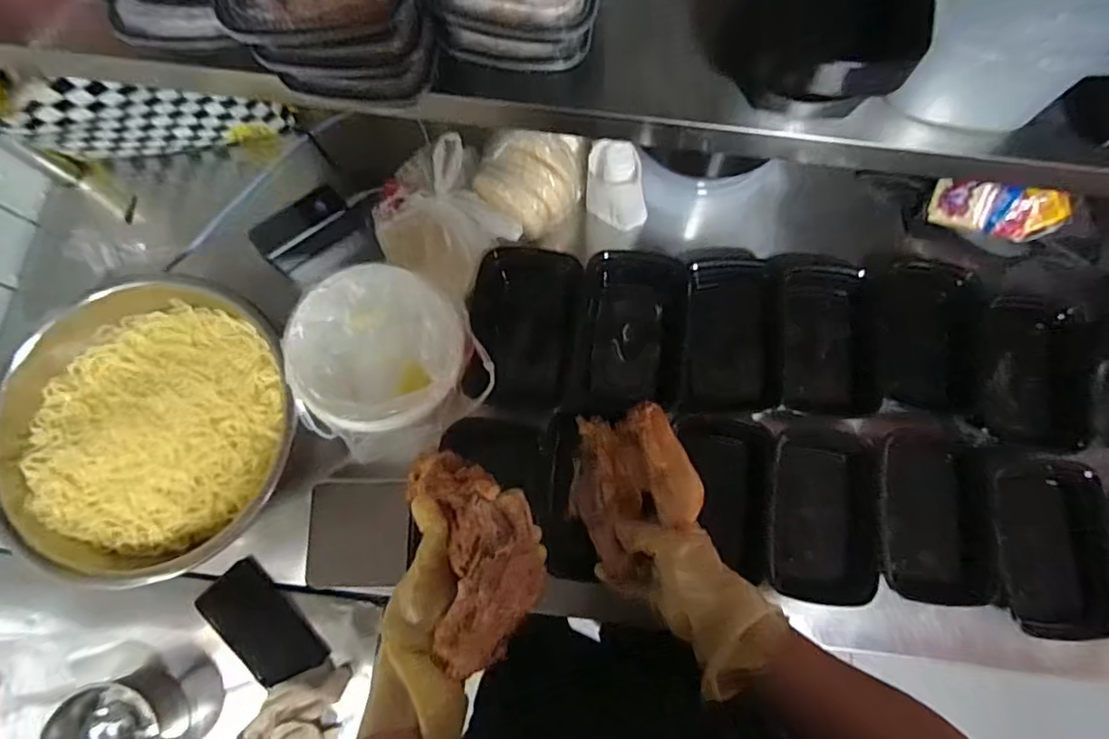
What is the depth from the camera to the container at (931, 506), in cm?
75.6
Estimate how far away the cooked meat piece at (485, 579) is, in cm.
55.0
